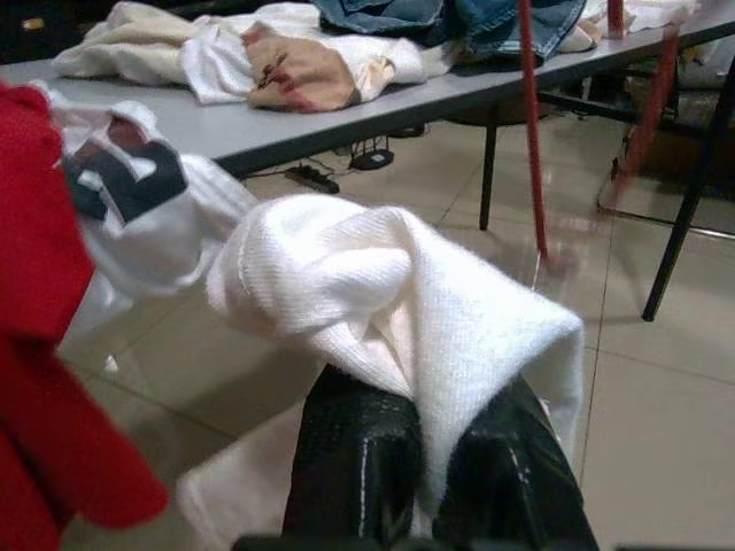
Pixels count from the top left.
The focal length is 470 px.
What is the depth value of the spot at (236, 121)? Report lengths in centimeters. 43.5 cm.
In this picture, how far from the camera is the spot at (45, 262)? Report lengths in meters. 0.285 m.
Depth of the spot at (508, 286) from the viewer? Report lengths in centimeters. 6.9 cm.
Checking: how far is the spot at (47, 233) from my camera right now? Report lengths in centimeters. 29.0 cm.
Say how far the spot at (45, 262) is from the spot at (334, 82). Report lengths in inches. 11.6 in.
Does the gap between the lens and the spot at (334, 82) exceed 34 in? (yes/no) No.
